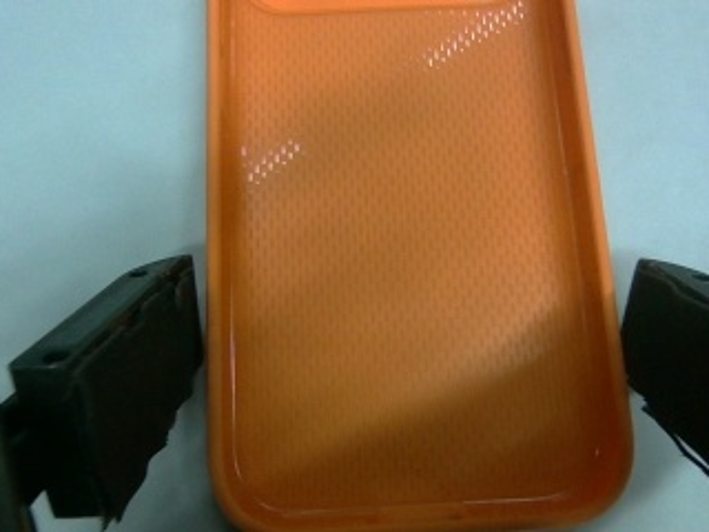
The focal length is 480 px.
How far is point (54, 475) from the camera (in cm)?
5.8
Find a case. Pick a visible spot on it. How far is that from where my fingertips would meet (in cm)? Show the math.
Where the fingertips would meet: at (406, 298), depth ~ 11.4 cm
Case: at (410, 267), depth ~ 9.5 cm
Forward = object depth - fingertip depth = 9.5 - 11.4 = -1.9 cm
Right of the fingertips ~ -0.1 cm
Down from the fingertips ~ -0.7 cm
Straight-line distance = sqrt(forward**2 + right**2 + down**2) = sqrt((-1.9)**2 + (-0.1)**2 + (-0.7)**2) = 2.0 cm
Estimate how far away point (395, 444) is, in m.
0.084
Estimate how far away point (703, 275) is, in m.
0.076
